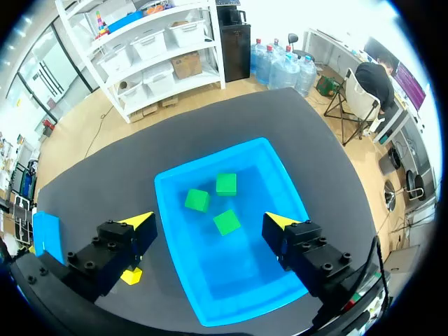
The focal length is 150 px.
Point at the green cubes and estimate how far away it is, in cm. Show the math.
Position in the image: (227, 222)
Edge pixels: (217, 228), (237, 217)
Size in pixels = √((237 - 217)² + (228 - 217)²) = 23 px
True size ≈ 3.1 cm
Depth = focal length · true size / size in pixels = 150 · 3.1 / 23 = 20.2 cm
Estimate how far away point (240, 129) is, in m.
0.302
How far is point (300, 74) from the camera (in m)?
1.015
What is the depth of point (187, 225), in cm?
22.5
